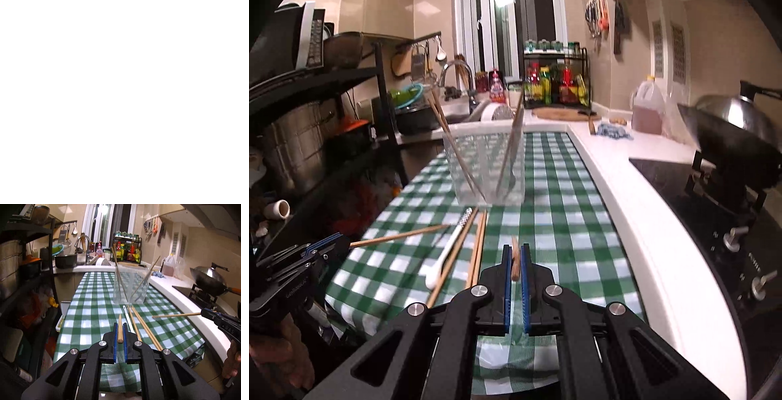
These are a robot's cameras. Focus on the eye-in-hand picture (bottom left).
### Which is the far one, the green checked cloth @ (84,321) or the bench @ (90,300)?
It would be the bench.

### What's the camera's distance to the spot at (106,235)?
Looks like 1.139 m.

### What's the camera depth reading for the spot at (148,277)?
The spot at (148,277) sits about 0.365 m away.

